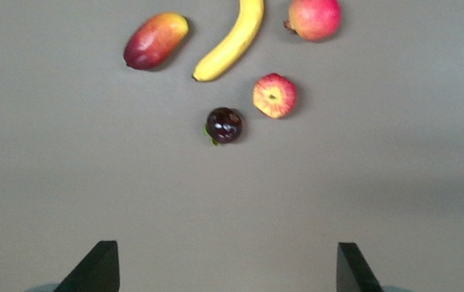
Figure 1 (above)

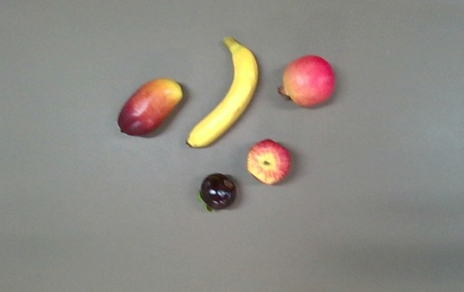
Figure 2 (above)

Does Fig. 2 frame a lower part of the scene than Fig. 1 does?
No.
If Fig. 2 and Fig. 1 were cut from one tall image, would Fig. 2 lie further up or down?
Up.
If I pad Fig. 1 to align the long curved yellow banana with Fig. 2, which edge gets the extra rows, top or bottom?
Top.
